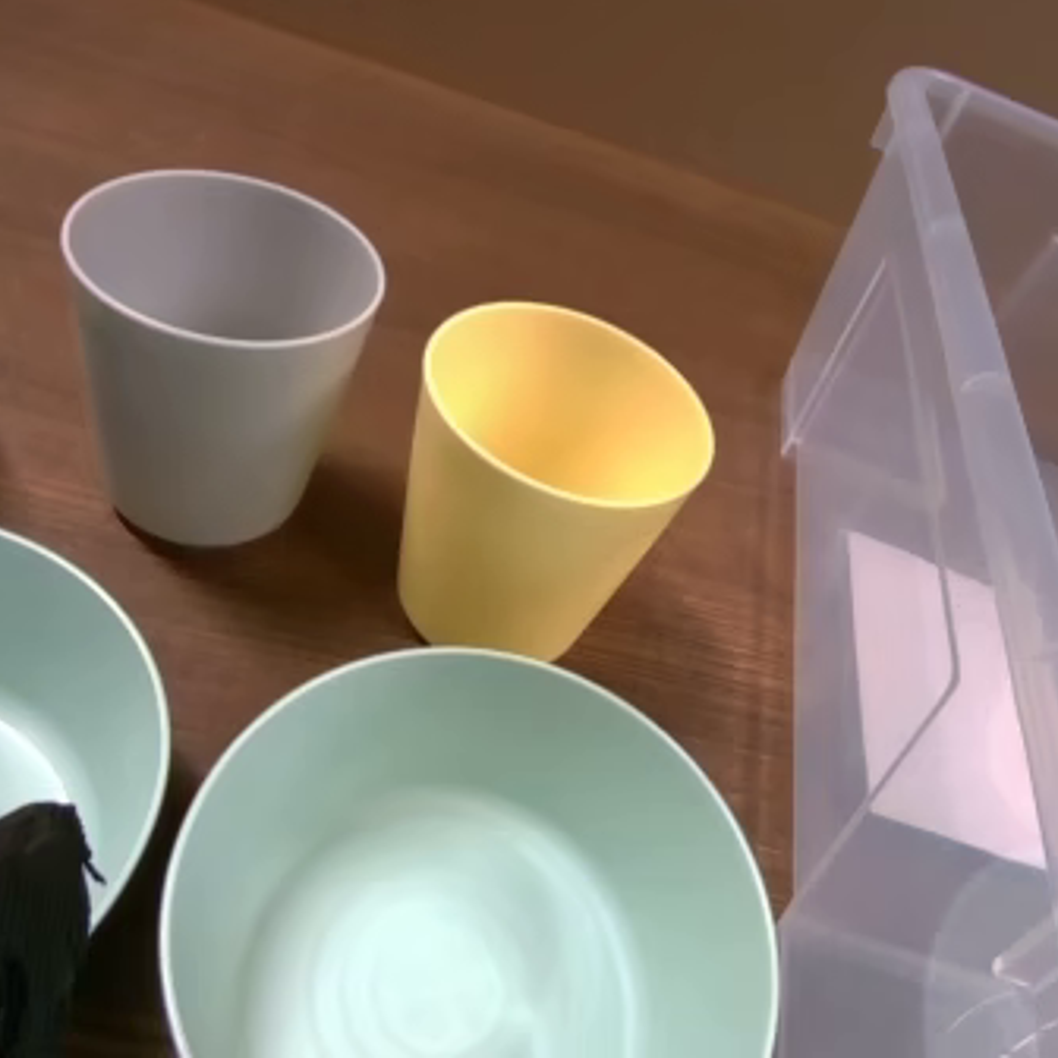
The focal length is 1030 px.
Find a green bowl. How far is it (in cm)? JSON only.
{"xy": [467, 889], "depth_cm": 24.2}
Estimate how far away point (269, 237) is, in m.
0.29
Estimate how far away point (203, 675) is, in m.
0.26
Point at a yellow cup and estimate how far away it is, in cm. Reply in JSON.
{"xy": [565, 439], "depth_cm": 30.1}
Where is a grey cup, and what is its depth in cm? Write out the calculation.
Location: (228, 281)
Edges: (207, 171), (271, 528)
Apparent span = sqrt((271 - 207)^2 + (528 - 171)^2) = 363 px
Physical span ≈ 9.9 cm
Depth = focal length * physical span / apparent span = 1030 * 9.9 / 363 = 28.1 cm
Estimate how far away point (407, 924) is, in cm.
23.2
